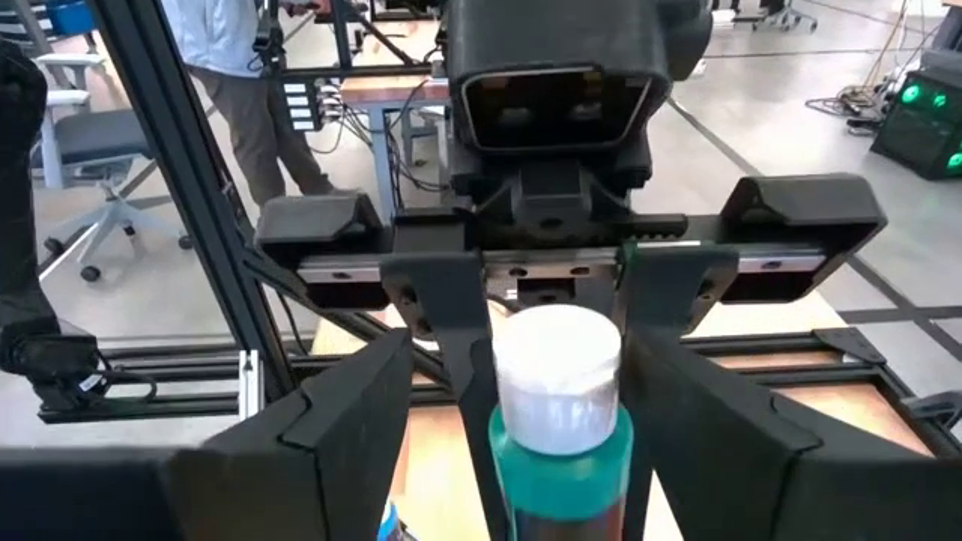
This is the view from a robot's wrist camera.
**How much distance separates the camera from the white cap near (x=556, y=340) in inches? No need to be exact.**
4 inches

